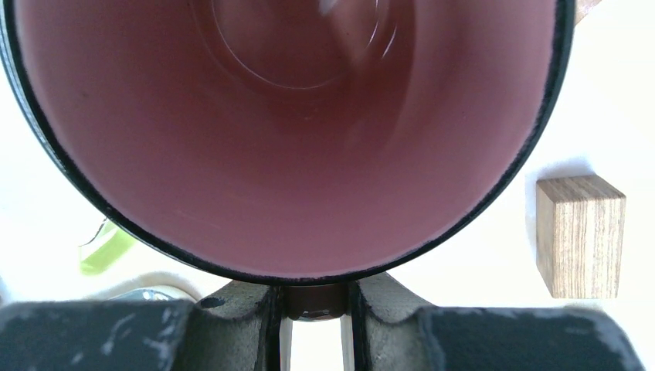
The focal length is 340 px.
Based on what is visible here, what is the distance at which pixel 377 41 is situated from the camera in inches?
5.46

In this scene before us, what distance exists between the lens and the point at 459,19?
93 millimetres

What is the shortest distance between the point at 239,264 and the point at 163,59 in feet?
0.231

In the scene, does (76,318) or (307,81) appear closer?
(76,318)

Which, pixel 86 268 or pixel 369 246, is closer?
pixel 369 246

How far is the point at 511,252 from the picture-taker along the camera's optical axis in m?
0.208

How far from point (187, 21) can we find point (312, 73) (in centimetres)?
5.3

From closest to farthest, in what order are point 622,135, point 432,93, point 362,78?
1. point 432,93
2. point 362,78
3. point 622,135

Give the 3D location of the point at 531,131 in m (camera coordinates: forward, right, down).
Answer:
(0.071, 0.044, -0.012)

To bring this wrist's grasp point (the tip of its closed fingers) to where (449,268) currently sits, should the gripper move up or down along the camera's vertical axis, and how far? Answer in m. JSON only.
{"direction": "down", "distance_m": 0.034}

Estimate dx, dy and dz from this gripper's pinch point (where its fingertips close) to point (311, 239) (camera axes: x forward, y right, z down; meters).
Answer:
(-0.062, 0.000, -0.007)

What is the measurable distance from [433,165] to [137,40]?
0.295ft

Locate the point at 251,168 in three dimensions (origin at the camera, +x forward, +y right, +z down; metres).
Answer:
(0.105, -0.024, -0.006)

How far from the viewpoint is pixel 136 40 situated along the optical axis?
0.094m

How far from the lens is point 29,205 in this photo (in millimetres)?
310

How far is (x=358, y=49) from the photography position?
0.474ft

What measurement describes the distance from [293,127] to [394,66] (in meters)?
0.044

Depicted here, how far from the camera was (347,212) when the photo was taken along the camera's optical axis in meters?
0.092

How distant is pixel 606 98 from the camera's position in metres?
0.166

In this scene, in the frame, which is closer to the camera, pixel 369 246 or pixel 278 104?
pixel 369 246

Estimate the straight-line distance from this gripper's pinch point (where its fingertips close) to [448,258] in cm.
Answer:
11.4

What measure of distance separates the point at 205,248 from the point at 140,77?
5.3 cm

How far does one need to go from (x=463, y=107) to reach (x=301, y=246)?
0.056 m

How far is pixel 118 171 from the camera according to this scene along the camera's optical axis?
0.076 meters

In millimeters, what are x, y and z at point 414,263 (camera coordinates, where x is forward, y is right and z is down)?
(229, 59, 52)

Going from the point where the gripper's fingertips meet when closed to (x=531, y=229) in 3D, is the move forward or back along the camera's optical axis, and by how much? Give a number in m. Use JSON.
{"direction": "forward", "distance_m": 0.051}

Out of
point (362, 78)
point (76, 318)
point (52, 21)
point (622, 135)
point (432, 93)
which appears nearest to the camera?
point (76, 318)
